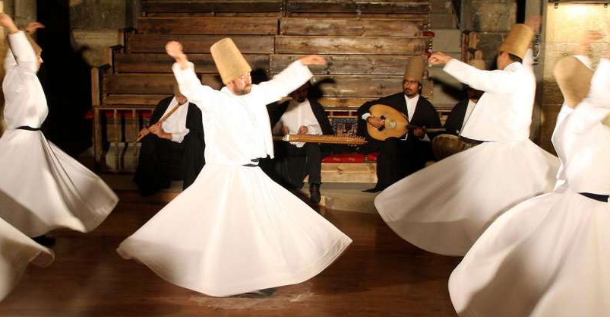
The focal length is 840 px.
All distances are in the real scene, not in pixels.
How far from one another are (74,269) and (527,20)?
3.93 m

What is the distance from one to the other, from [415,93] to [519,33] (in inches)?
104

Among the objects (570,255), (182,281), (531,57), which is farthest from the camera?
(531,57)

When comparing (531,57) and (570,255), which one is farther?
(531,57)

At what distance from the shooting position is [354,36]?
35.1ft

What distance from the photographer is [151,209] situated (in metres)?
8.04

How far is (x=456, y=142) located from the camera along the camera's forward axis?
25.5 feet

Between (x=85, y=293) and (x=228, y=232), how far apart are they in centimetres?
109

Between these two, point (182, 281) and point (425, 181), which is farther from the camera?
point (425, 181)

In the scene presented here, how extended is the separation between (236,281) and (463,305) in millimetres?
1396

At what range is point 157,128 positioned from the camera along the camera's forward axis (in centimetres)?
821

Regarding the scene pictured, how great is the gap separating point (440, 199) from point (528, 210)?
6.40ft

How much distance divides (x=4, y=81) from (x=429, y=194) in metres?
3.48

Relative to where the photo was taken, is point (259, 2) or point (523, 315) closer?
point (523, 315)

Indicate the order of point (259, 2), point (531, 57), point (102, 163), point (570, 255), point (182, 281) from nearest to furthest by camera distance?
point (570, 255), point (182, 281), point (531, 57), point (102, 163), point (259, 2)

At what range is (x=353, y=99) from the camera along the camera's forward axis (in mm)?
9842

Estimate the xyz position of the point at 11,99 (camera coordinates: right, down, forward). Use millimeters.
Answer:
(-2316, -461, 6526)

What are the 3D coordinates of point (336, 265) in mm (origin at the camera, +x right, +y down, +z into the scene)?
(235, 794, 6283)

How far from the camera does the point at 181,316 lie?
5.14 metres

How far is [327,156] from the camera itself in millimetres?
9103

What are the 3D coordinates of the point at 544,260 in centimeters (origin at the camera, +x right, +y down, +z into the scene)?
(125, 53, 452)

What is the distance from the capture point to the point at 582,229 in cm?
448

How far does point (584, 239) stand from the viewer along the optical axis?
444cm
